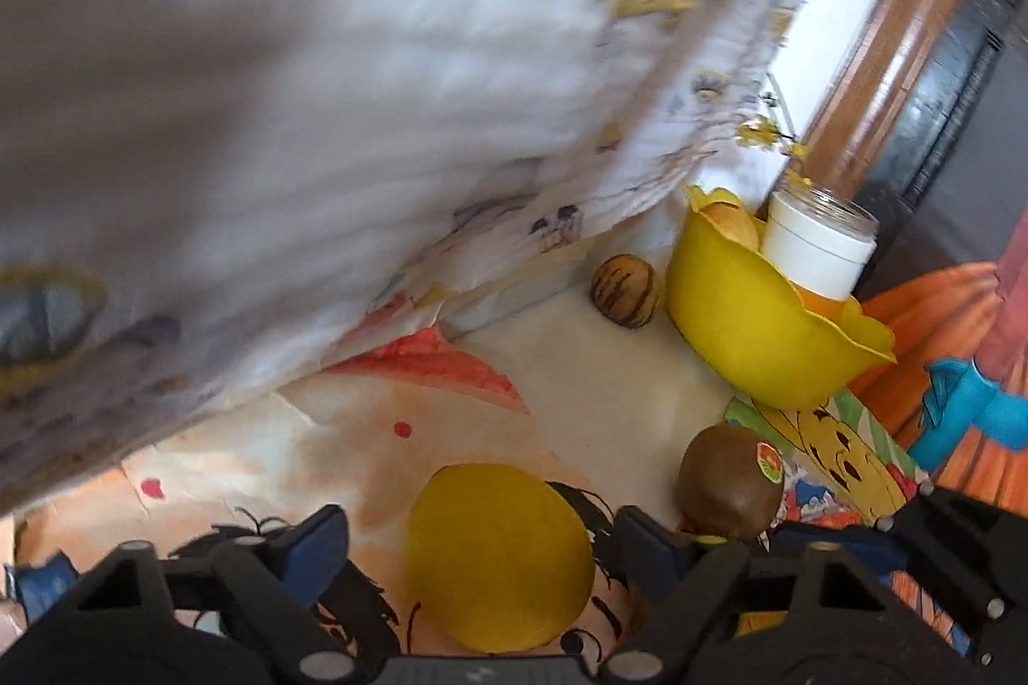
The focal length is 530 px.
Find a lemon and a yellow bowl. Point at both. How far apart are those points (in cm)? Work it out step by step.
Lemon: pixel (500, 557), depth ≈ 13.0 cm
Yellow bowl: pixel (753, 327), depth ≈ 31.2 cm
Offset in the image plane ≈ 19.4 cm
Depth offset = 31.2 − 13.0 = 18.2 cm
Straight-line distance = √(offset in the image plane² + depth offset²) = √(19.4² + 18.2²) = 26.6 cm
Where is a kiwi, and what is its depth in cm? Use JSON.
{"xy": [732, 487], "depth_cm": 21.6}
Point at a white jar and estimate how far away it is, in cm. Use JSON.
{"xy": [820, 246], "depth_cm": 28.7}
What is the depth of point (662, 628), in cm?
6.8
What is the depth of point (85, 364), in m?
0.050
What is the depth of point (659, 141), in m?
0.230
